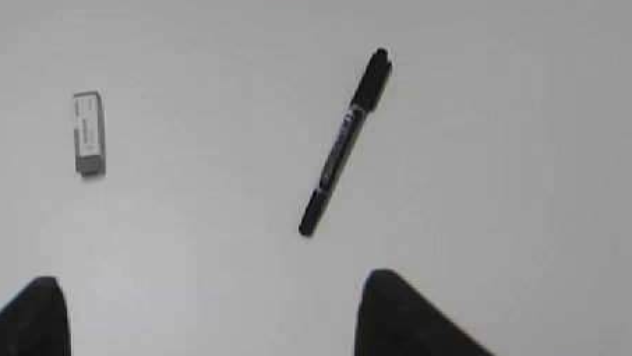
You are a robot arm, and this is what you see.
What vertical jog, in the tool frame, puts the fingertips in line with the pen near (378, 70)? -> 0.039 metres down
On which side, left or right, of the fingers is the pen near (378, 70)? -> right
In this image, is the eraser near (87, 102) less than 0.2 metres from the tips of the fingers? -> no
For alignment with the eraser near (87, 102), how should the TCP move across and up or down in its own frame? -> 0.075 metres left; 0.058 metres down
